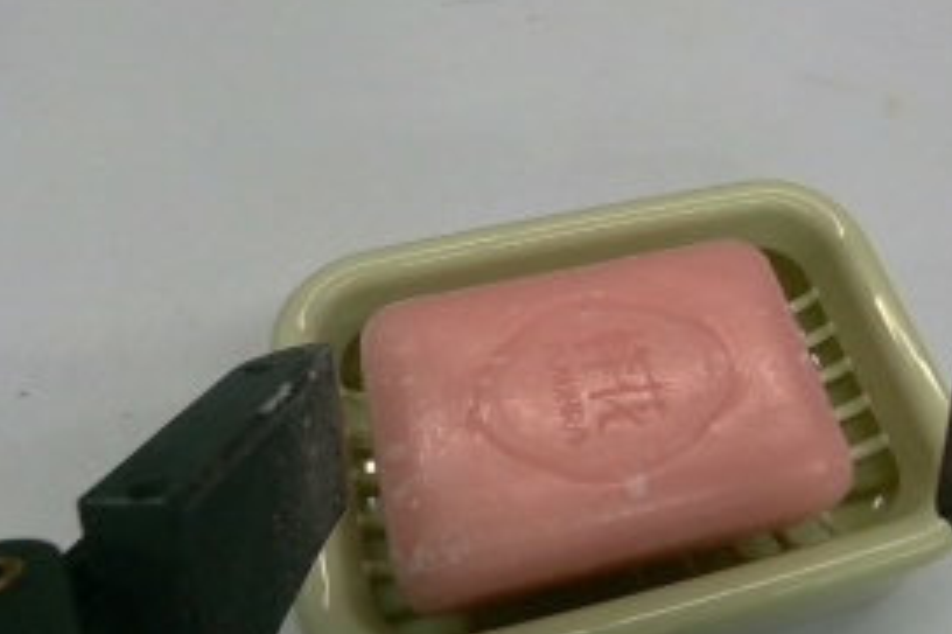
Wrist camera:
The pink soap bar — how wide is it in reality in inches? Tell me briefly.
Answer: The pink soap bar is approximately 2.0 in in width.
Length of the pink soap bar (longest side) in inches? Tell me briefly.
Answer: Measured end to end, the pink soap bar is approximately 2.9 in.
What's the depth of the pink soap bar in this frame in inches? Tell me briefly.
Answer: The pink soap bar lies at roughly 4.8 in from the camera.
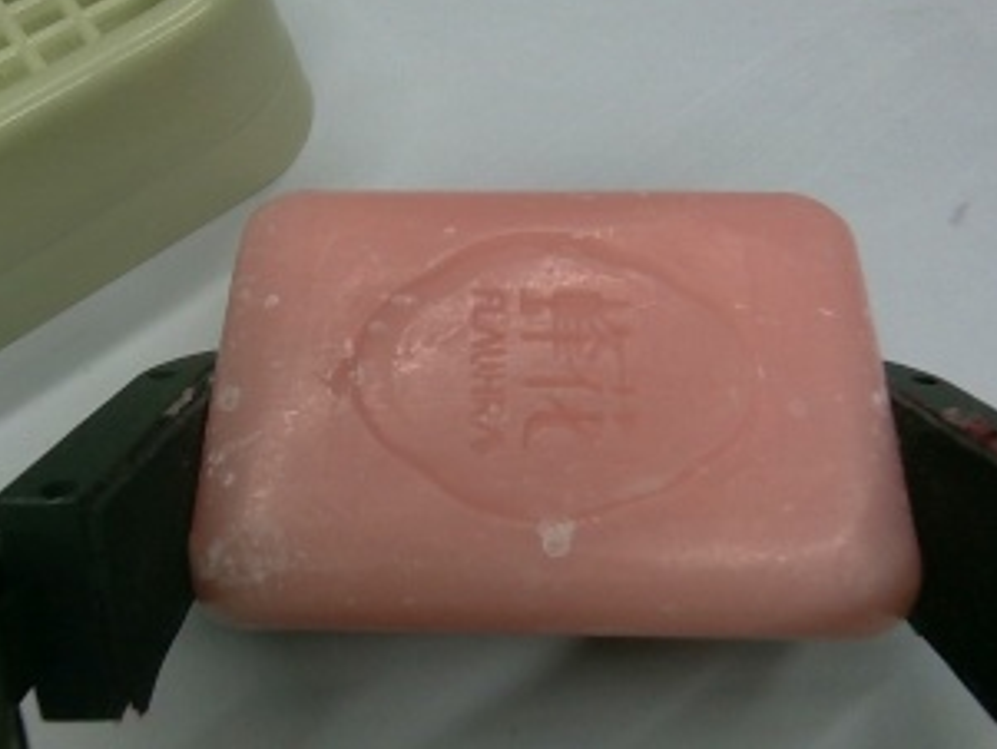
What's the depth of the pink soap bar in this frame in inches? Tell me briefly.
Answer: The pink soap bar lies at roughly 2.8 in from the camera.
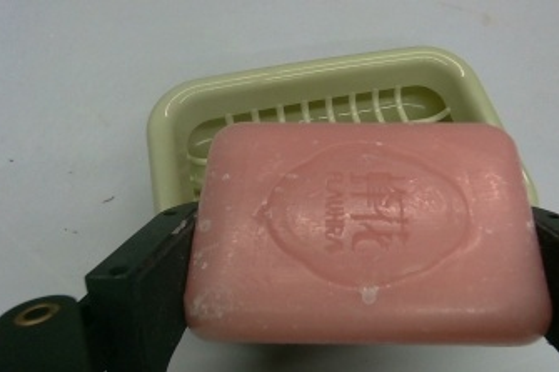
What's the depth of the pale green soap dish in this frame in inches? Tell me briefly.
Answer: The pale green soap dish lies at roughly 5.8 in from the camera.
